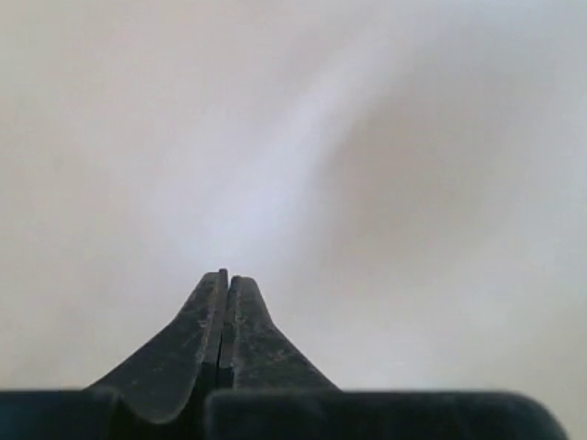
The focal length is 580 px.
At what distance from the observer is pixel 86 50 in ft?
0.852

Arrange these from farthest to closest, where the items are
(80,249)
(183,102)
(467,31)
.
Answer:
(80,249) → (183,102) → (467,31)

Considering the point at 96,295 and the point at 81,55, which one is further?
the point at 96,295

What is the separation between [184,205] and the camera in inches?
10.56

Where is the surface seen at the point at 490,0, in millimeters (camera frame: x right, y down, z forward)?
(78, -87, 234)

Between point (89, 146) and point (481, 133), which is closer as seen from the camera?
point (481, 133)

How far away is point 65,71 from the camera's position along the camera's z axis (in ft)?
0.863

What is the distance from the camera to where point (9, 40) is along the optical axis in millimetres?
264

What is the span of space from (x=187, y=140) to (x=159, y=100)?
0.87 inches

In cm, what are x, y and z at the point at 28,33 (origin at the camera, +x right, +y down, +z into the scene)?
(-12.5, -8.8, 26.2)

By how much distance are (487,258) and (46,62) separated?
0.722ft

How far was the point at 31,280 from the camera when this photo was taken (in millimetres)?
288

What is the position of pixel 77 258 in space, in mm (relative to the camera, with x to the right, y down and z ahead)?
(-109, 19, 282)

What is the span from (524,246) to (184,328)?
189mm

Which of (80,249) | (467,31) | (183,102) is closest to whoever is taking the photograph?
(467,31)

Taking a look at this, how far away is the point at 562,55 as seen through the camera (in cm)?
23.4

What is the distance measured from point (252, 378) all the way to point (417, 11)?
0.198 m

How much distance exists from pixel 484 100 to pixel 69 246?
0.669 ft

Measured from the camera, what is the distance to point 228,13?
248 mm

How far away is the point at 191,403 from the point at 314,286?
0.201m

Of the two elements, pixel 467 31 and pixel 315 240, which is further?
pixel 315 240

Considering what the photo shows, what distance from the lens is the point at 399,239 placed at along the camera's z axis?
258 mm

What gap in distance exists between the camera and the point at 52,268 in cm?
28.5
